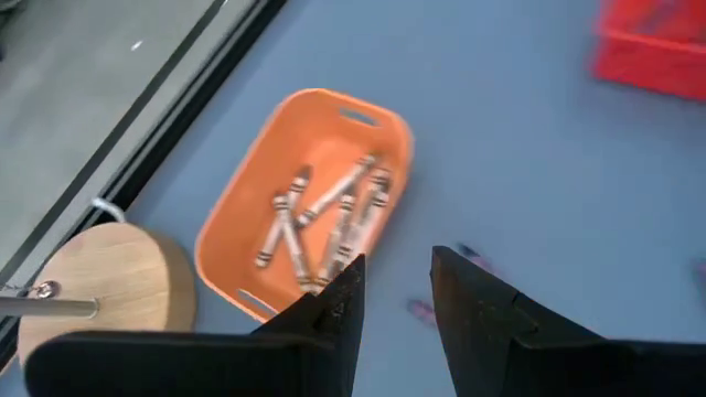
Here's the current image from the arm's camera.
Is the point at (x=418, y=332) at a shallower depth than the point at (x=182, y=212)? Yes or no?
yes
Is the point at (x=211, y=53) at a shallower depth than the point at (x=139, y=290)? Yes or no?
no
How far into the scene is the orange tray at pixel (x=310, y=204), counting from the camera?
Close to 0.292 m.
Can you tell how far the point at (x=269, y=162) is from the camera?
Estimated at 0.269 m.
Checking: how far is the point at (x=687, y=19) from my camera right now?
It's about 0.267 m away.
Distance of the point at (x=314, y=176) from the lens?
Looks like 0.299 m.
What's the spatial distance between the point at (x=418, y=332) and the orange tray at pixel (x=310, y=204)?
It's about 0.128 m.
